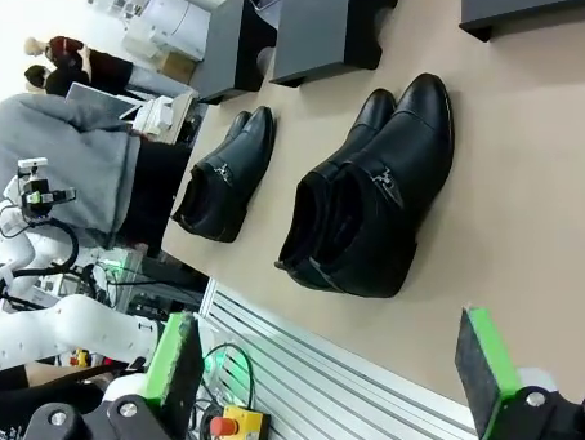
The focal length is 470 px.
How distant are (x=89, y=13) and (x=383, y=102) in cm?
494.0

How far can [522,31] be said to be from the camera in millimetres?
453

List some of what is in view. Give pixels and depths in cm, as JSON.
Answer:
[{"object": "yellow emergency-stop box", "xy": [231, 426], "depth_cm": 80.3}]

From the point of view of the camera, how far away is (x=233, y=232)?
86.4 cm

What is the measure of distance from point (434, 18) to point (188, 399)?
619mm

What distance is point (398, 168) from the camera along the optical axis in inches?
18.83

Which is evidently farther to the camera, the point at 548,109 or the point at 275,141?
the point at 275,141

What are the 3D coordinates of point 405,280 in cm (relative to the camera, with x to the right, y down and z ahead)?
(12.3, 6.7, 50.1)

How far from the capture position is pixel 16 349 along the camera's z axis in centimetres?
82.3

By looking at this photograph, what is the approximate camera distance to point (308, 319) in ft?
2.035

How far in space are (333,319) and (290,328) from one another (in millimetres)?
320

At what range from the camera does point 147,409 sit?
88 millimetres

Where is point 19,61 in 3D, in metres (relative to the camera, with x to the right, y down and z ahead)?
(-2.873, -1.611, 4.114)

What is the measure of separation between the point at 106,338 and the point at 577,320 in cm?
88.5

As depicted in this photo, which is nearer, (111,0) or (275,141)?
(275,141)

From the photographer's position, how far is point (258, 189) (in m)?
0.855

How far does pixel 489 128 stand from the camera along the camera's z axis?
1.518 ft

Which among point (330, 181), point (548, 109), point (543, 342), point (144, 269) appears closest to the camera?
point (543, 342)
